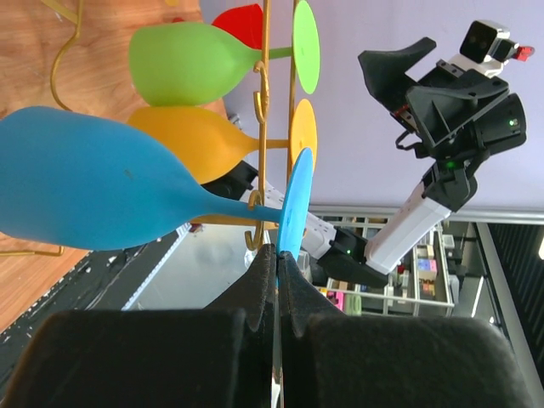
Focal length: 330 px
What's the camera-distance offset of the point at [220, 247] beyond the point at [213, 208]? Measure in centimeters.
67.5 centimetres
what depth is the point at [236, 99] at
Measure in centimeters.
89.3 centimetres
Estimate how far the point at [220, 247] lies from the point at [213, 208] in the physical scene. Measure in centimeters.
69.2 centimetres
